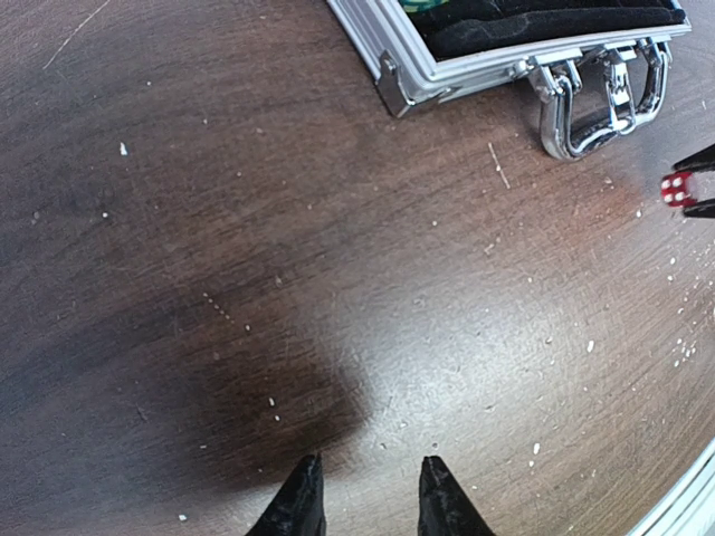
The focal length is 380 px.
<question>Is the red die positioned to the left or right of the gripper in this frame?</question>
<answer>right</answer>
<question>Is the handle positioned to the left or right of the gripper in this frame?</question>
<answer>right</answer>
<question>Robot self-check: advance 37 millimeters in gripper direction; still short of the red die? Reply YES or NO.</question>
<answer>YES</answer>
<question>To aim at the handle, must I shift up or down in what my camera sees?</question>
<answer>up</answer>
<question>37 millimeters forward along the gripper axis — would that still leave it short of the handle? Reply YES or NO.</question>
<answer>YES</answer>
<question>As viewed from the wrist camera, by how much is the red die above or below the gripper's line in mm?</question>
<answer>69 millimeters up</answer>
